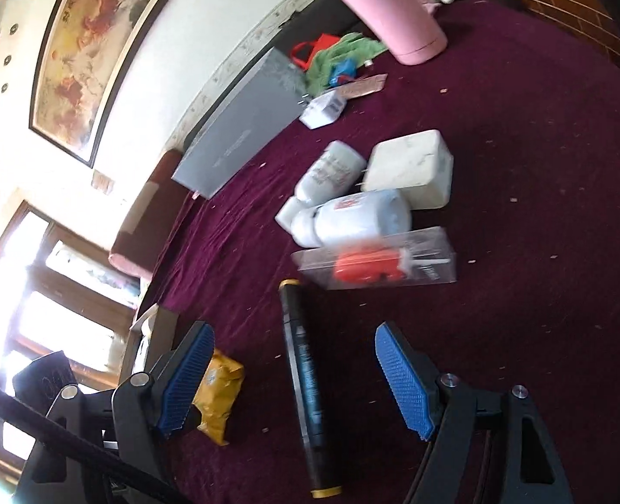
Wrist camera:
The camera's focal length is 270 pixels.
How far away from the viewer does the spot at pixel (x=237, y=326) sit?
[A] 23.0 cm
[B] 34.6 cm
A
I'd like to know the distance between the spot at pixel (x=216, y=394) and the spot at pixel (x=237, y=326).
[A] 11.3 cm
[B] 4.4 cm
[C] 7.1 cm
C
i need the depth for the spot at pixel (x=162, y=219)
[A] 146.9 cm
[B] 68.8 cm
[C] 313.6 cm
A
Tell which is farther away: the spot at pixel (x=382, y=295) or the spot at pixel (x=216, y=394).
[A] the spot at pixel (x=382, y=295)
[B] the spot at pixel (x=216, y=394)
B
